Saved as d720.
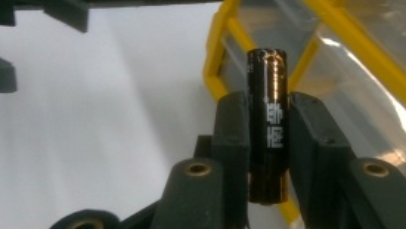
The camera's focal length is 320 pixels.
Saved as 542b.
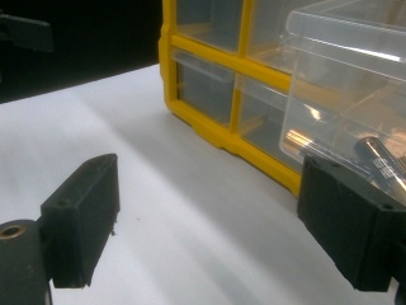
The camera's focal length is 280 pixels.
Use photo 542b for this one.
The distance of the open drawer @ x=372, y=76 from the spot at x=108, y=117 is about 37.4 cm.
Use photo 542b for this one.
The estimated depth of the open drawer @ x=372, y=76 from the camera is 11.3 cm.
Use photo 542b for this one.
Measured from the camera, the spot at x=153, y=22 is 56.2 cm away.
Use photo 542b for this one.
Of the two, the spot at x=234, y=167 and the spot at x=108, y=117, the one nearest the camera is the spot at x=234, y=167.
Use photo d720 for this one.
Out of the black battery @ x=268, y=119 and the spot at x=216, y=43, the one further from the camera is the spot at x=216, y=43.
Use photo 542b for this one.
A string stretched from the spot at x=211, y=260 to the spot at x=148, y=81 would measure 38.4 cm.
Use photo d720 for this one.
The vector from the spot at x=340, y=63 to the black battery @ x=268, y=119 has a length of 16.4 cm.
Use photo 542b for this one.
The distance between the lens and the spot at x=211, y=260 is 23.8 cm.
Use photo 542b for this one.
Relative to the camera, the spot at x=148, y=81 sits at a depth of 52.6 cm.
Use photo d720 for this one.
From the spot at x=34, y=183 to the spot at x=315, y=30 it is 29.3 cm.
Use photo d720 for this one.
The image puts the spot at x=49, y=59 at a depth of 42.9 cm.
